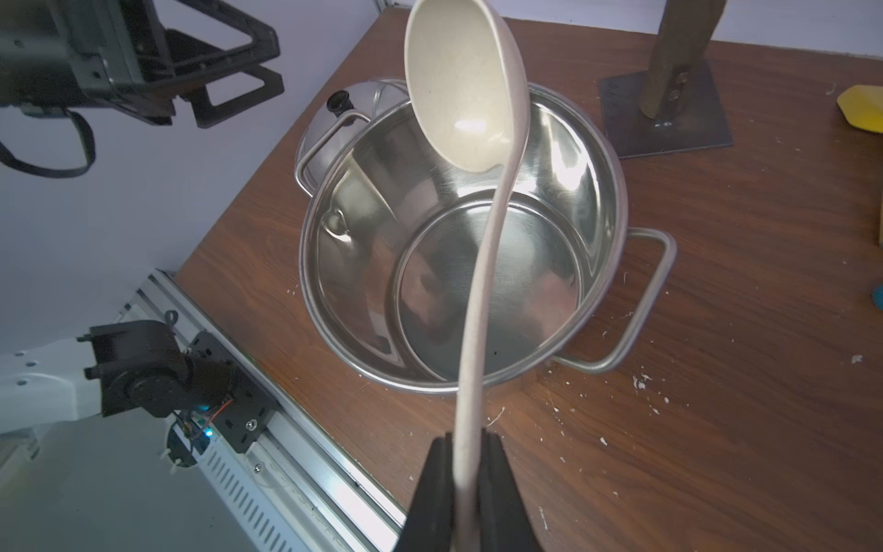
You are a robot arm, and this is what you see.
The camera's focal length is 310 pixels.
Question for the scene: gripper goes 50 centimetres ahead in its facing direction — is the pot at (x=397, y=213) still beyond it? No.
How far the fingers are from the spoon at (x=464, y=67), in centimetres? Number only. 17.0
By how much, and which way, is the pot at (x=397, y=213) off to the side of the gripper, in centimetres? Number only. Use signs: + is right. -7.1
